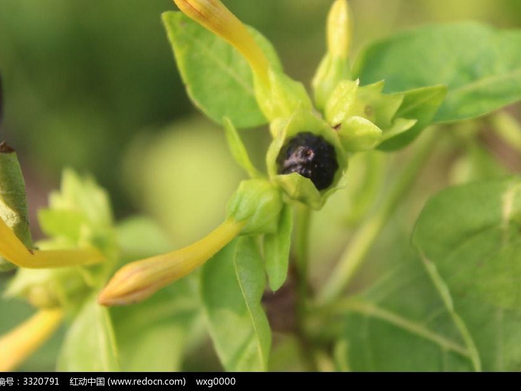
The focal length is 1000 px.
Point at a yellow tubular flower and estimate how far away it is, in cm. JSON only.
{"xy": [164, 268], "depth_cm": 10.1}
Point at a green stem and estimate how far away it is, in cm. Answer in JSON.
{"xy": [376, 222], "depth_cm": 14.2}
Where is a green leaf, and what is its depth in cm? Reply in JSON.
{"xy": [475, 66], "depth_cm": 12.3}
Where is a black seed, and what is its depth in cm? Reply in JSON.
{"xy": [309, 159], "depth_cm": 10.7}
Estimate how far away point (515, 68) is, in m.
0.120
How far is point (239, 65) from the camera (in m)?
0.120
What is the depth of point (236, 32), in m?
0.110
